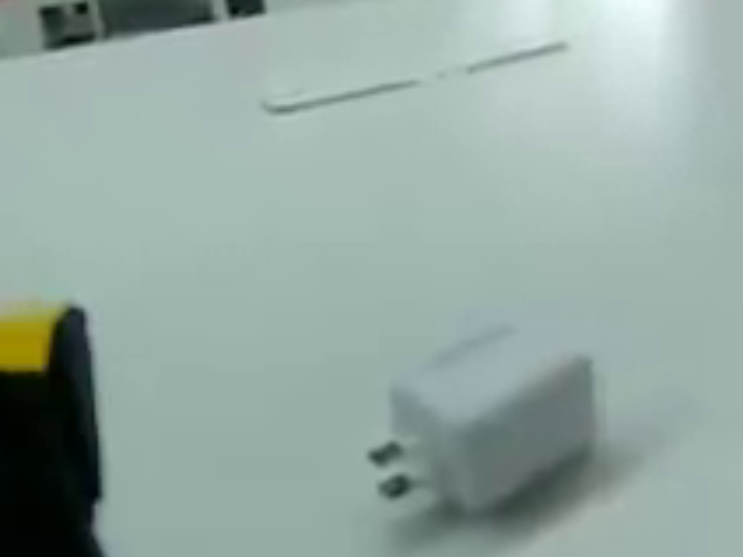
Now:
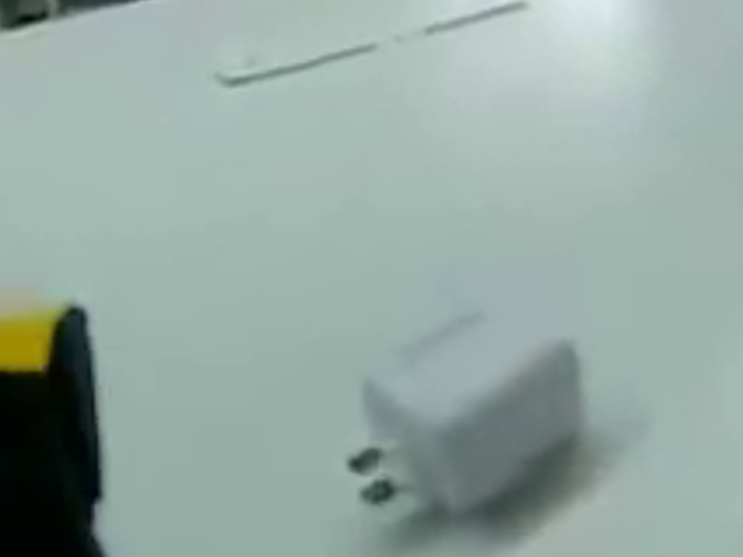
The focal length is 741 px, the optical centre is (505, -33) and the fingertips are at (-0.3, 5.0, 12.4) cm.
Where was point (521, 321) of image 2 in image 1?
[545, 336]
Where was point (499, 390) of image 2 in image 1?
[519, 395]
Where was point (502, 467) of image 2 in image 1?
[519, 472]
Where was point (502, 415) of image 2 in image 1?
[521, 417]
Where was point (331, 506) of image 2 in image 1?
[347, 500]
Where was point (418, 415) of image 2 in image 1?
[440, 415]
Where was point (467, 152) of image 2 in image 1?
[504, 184]
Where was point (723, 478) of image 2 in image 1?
[731, 491]
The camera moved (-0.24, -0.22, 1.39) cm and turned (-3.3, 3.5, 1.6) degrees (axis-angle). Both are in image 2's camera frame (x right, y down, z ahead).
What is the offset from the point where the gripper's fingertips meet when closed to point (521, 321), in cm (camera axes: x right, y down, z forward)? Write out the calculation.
In image 1: (545, 336)
Lens distortion: too large to triangulate
Depth by eye ≈ 17.3 cm
Right of the camera ≈ 0.4 cm
Down from the camera ≈ 9.0 cm
From the fingertips = (right, down, depth) − fingertips = (0.4, 9.0, 17.3) − (-0.3, 5.0, 12.4) = (0.7, 4.0, 4.9) cm
Between the fingers? no
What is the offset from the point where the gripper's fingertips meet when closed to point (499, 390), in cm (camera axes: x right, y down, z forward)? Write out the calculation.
In image 1: (519, 395)
Lens distortion: too large to triangulate
Depth by eye ≈ 14.9 cm
Right of the camera ≈ -0.1 cm
Down from the camera ≈ 9.7 cm
From the fingertips = (right, down, depth) − fingertips = (-0.1, 9.7, 14.9) − (-0.3, 5.0, 12.4) = (0.2, 4.7, 2.5) cm
Between the fingers? no
